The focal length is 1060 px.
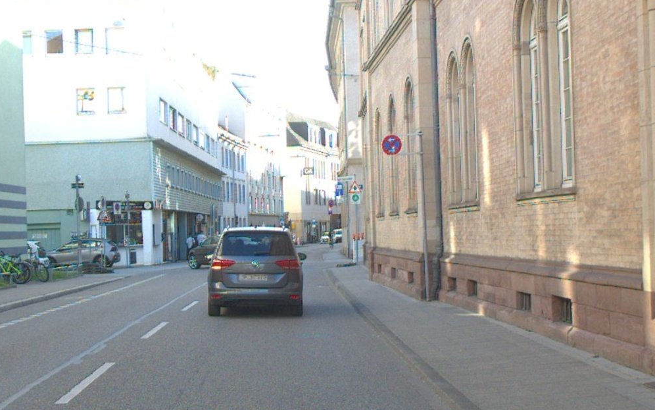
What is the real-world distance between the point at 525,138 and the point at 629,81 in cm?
436

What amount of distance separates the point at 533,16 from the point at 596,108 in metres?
3.60

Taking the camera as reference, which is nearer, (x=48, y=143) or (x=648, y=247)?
(x=648, y=247)

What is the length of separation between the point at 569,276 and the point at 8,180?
30256 mm

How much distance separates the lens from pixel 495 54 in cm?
1671

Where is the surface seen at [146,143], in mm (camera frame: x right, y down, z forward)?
(-9564, -3115, 55648)

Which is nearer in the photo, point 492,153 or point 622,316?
point 622,316

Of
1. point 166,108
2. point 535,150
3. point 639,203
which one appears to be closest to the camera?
point 639,203

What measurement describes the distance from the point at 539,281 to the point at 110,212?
145ft

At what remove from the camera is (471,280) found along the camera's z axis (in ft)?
62.0

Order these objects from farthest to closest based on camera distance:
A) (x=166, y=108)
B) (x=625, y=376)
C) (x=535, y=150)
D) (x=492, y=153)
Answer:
(x=166, y=108)
(x=492, y=153)
(x=535, y=150)
(x=625, y=376)

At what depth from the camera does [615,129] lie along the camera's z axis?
11.4m

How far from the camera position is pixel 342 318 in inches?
738

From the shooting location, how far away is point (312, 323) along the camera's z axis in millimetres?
17764

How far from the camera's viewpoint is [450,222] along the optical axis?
21.0 metres

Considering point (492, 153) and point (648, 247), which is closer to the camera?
point (648, 247)

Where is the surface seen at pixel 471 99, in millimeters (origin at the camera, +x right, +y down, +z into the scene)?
(2590, -1806, 19279)

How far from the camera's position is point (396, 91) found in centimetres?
2581

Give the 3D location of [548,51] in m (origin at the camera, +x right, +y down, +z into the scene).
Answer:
(2.85, -1.88, 13.96)

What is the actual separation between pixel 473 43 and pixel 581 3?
5.95 metres

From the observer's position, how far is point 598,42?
11862mm

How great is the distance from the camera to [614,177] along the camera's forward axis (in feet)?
37.6

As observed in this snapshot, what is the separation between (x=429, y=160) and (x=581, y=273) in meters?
9.42
